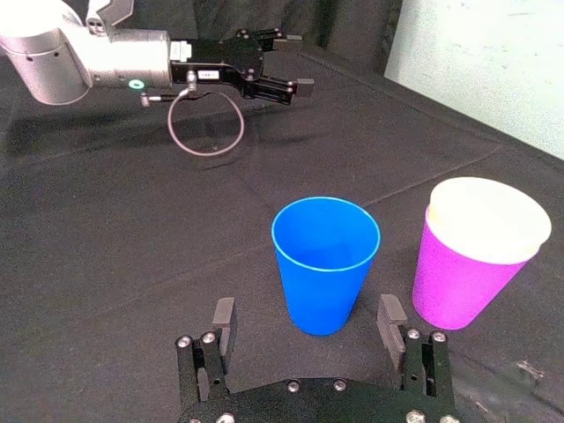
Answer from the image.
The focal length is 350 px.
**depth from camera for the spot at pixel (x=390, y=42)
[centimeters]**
approx. 78.8 cm

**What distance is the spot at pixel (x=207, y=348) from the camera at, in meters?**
approx. 0.151 m

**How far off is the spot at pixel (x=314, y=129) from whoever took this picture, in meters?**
approx. 0.475 m

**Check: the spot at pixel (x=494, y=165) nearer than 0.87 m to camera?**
yes

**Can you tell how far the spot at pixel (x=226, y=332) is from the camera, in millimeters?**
approx. 162 mm

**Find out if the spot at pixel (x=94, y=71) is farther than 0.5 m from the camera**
no

